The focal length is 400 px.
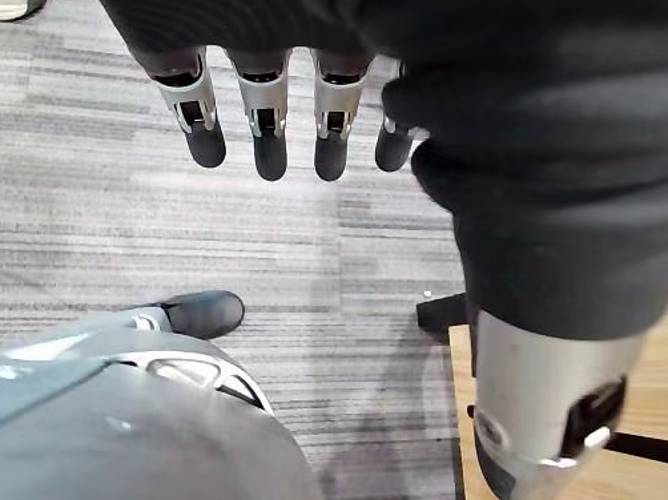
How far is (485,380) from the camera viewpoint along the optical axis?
0.082m

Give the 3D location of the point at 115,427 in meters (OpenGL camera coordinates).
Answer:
(-0.076, -0.062, -0.134)

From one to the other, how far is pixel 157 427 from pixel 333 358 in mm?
470

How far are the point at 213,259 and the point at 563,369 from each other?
0.565m

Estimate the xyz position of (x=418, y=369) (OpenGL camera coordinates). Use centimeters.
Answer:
(12.9, -18.4, -62.0)

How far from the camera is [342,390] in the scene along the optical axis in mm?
586

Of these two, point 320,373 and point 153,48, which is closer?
point 153,48

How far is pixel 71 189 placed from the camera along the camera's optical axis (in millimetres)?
569

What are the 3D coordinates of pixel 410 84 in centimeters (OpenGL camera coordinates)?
(1.1, 2.5, -6.3)

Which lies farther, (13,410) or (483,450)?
(13,410)

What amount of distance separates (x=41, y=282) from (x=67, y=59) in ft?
1.157

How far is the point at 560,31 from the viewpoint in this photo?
0.153 feet

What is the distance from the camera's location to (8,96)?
1.916 ft

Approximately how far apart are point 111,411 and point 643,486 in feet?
1.210

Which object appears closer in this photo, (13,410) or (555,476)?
(555,476)

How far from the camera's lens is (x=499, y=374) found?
0.078 m

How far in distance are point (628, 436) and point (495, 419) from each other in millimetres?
311

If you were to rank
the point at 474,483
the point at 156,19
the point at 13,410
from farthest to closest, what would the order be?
the point at 474,483 > the point at 13,410 > the point at 156,19

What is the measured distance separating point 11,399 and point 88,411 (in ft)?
0.087

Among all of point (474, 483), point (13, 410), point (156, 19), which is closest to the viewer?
point (156, 19)

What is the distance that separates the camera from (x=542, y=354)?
0.071 meters

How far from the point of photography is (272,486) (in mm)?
128

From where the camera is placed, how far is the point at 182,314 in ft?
1.743
